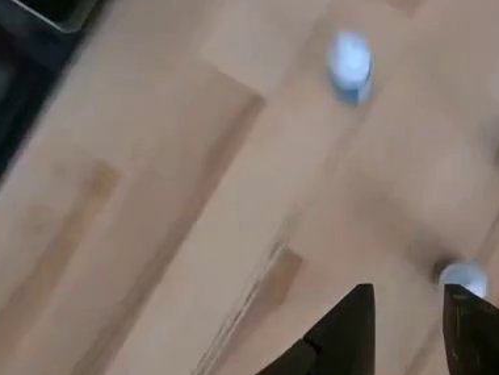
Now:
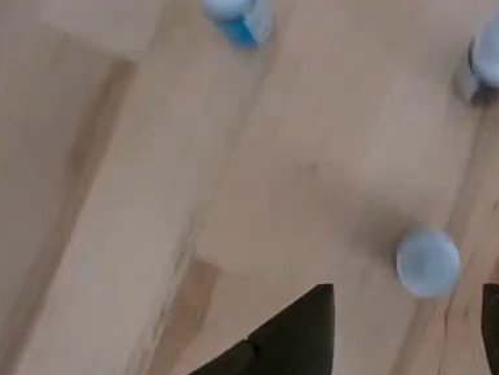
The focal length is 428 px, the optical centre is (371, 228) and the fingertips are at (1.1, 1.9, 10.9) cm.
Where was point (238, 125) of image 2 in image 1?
[333, 157]
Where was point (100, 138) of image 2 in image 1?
[230, 151]
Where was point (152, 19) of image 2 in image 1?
[283, 68]
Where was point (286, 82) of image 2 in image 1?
[374, 132]
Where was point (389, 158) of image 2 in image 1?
[440, 201]
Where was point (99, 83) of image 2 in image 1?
[237, 110]
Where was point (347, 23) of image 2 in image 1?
[426, 96]
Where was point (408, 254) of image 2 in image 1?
[446, 275]
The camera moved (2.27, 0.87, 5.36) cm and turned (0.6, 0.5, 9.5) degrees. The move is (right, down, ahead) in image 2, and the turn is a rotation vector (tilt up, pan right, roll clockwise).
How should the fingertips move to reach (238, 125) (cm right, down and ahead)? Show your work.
In image 1: (333, 157)
Lens distortion: small
Corrected for the turn = (333, 157) rotated by (-0.6, -0.5, -9.5) degrees = (318, 169)
Shift in x = 318 − 238 = 80 px
Pixels from centre = 318 − 371 = -53 px
Depth = (focal length × move right − pixels from centre × move ahead) ÷ shift = (428 × 2.27 − (-53) × 5.36) ÷ 80 = (971.56 − (-284.08)) ÷ 80 = 1255.64 ÷ 80 = 15.7 cm
Right of the camera = (x − centre x) × depth ÷ focal length = (238 − 371) × 15.7 ÷ 428 = -4.9 cm
Down from the camera = (y − centre y) × depth ÷ focal length = (125 − 228) × 15.7 ÷ 428 = -3.8 cm
Offset = (right, down, depth) − fingertips = (-4.9, -3.8, 15.7) − (1.1, 1.9, 10.9) = (-6.0, -5.7, 4.8) cm
Between the fingers? no
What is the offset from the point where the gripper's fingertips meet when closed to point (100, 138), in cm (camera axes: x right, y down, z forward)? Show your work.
In image 1: (230, 151)
Lens distortion: small
Corrected for the turn = (230, 151) rotated by (-0.6, -0.5, -9.5) degrees = (216, 180)
Shift in x = 216 − 100 = 116 px
Pixels from centre = 216 − 371 = -155 px
Depth = (focal length × move right − pixels from centre × move ahead) ÷ shift = (428 × 2.27 − (-155) × 5.36) ÷ 116 = (971.56 − (-830.8)) ÷ 116 = 1802.36 ÷ 116 = 15.5 cm
Right of the camera ≈ -10.0 cm
Down from the camera ≈ -3.3 cm
Offset = (right, down, depth) − fingertips = (-10.0, -3.3, 15.5) − (1.1, 1.9, 10.9) = (-11.1, -5.2, 4.6) cm
Between the fingers? no
